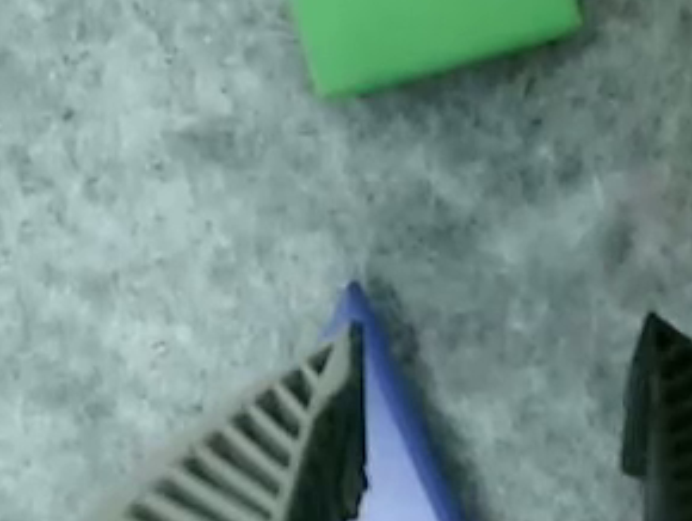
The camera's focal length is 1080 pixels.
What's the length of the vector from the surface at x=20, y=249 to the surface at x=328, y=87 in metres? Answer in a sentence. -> The actual distance between the surface at x=20, y=249 and the surface at x=328, y=87 is close to 0.059 metres.
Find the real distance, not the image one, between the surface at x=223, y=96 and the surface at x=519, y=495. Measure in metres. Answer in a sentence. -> The estimated distance from the surface at x=519, y=495 to the surface at x=223, y=96 is 0.074 metres.
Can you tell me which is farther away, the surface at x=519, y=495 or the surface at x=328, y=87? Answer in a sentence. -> Out of the surface at x=519, y=495 and the surface at x=328, y=87, the one further from the camera is the surface at x=519, y=495.
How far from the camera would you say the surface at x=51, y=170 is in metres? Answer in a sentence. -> From the viewpoint of this photo, the surface at x=51, y=170 is 0.168 metres away.
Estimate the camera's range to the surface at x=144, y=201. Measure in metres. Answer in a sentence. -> From the lens, the surface at x=144, y=201 is about 0.167 metres away.
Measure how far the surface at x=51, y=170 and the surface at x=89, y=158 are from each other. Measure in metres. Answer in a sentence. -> The real-world distance between the surface at x=51, y=170 and the surface at x=89, y=158 is approximately 0.006 metres.
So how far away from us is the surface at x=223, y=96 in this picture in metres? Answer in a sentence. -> The surface at x=223, y=96 appears at a camera distance of 0.163 metres.
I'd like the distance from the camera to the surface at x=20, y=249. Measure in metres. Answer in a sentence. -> The surface at x=20, y=249 appears at a camera distance of 0.171 metres.
